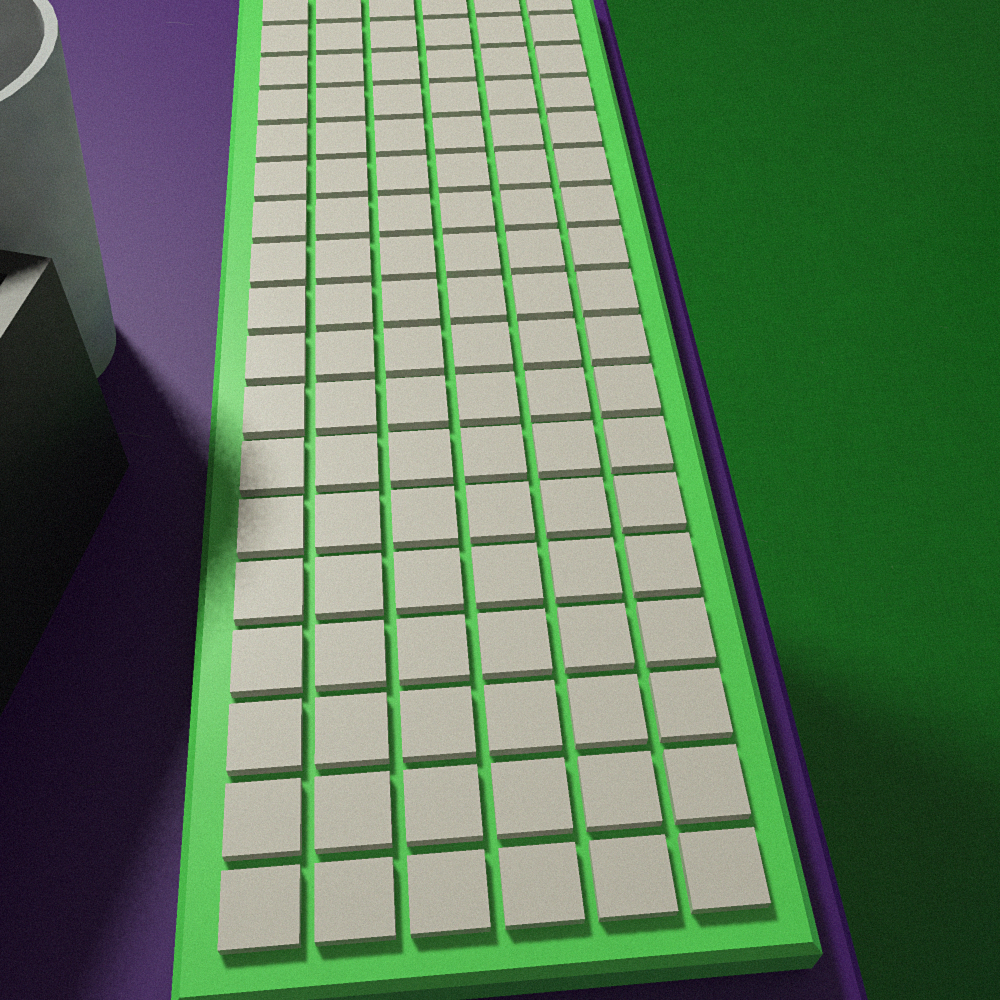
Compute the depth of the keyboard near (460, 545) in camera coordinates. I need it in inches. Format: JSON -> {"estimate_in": 11.9}
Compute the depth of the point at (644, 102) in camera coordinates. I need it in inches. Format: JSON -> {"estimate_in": 70.5}
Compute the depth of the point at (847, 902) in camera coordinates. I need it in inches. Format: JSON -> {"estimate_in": 42.9}
